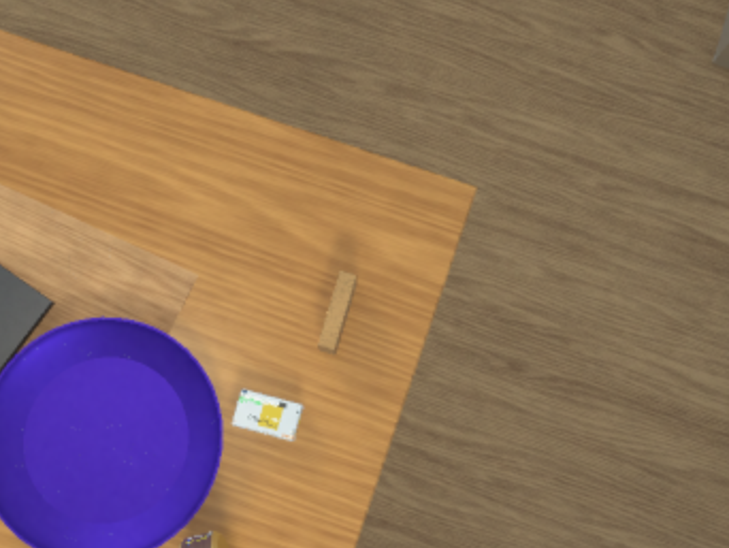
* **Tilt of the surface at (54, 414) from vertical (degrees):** 90
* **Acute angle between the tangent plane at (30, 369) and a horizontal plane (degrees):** 28
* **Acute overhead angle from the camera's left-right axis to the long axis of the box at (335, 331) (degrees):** 74
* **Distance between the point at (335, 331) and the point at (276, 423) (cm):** 9.8
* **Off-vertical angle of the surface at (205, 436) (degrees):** 62
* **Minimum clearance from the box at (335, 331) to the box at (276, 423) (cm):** 5.4
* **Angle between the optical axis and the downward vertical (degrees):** 13
